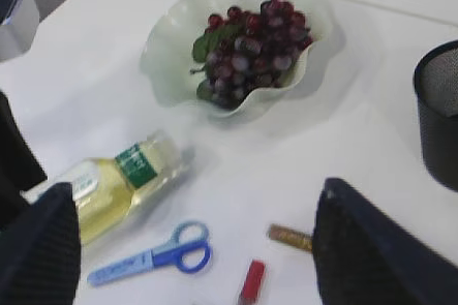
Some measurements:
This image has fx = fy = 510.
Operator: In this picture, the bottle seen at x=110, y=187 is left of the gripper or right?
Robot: Left.
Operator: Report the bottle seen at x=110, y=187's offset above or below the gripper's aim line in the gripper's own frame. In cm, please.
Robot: 23.0 cm down.
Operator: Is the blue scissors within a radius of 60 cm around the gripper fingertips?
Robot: Yep.
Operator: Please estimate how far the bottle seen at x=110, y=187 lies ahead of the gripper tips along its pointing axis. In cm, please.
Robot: 32.8 cm.
